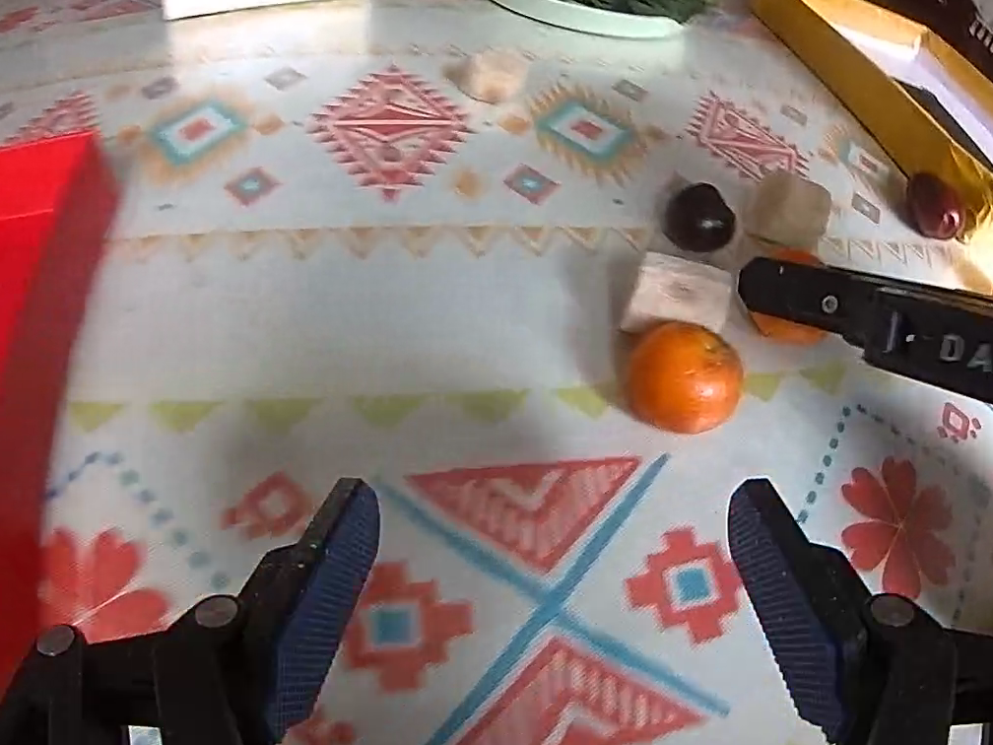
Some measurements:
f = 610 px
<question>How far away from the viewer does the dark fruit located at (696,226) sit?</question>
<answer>Approx. 0.22 m.</answer>
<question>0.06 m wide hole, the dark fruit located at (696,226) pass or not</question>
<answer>Yep.</answer>
